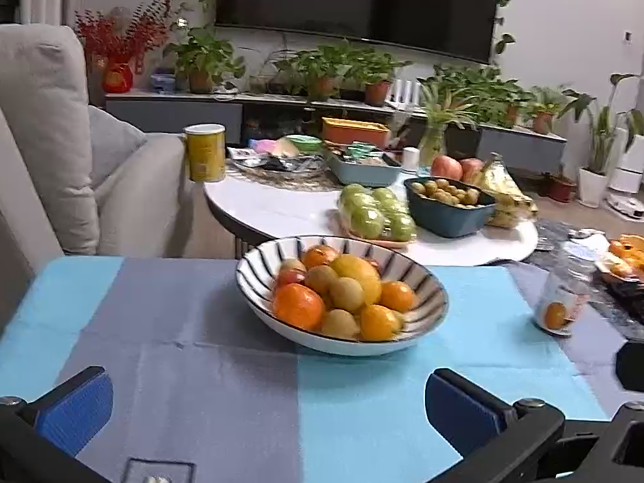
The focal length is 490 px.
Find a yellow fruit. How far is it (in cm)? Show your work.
Pixel: (347, 266)
Edges: (340, 254), (380, 297)
Apparent span = sqrt((380 - 340)^2 + (297 - 254)^2) = 59 px
Real span: about 5.0 cm
Distance = focal length * real span / apparent span = 490 * 5.0 / 59 = 41.5 cm
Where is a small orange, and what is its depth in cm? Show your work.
Pixel: (296, 305)
Edges: (274, 296), (323, 315)
Apparent span = sqrt((323 - 274)^2 + (315 - 296)^2) = 53 px
Real span: about 4.1 cm
Distance = focal length * real span / apparent span = 490 * 4.1 / 53 = 37.9 cm
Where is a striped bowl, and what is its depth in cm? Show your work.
Pixel: (257, 272)
Edges: (236, 278), (446, 313)
Apparent span = sqrt((446 - 236)^2 + (313 - 278)^2) = 213 px
Real span: about 17.8 cm
Distance = focal length * real span / apparent span = 490 * 17.8 / 213 = 40.9 cm
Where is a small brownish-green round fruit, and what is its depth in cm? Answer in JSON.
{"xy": [339, 326], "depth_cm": 36.8}
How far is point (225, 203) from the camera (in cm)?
98.7
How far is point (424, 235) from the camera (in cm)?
91.0
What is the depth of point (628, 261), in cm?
100.9
